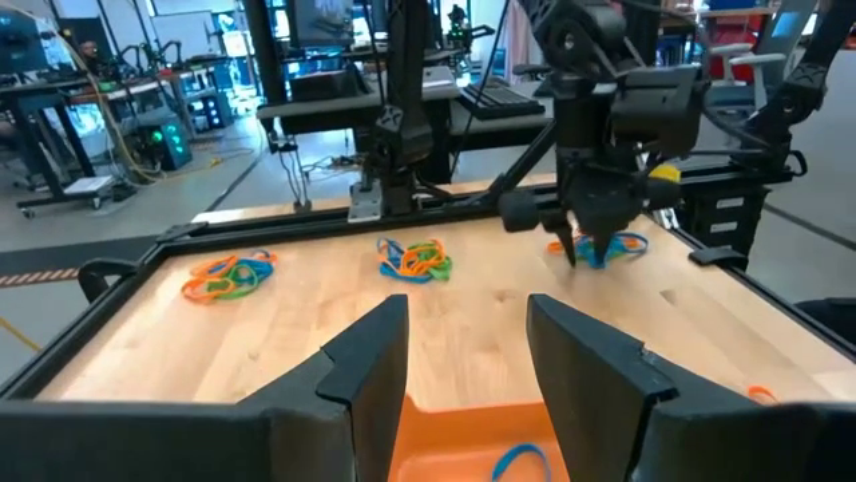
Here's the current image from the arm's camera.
Question: In this image, how far are the gripper's fingertips from the orange basket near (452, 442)?
Answer: About 23.1 cm straight-line.

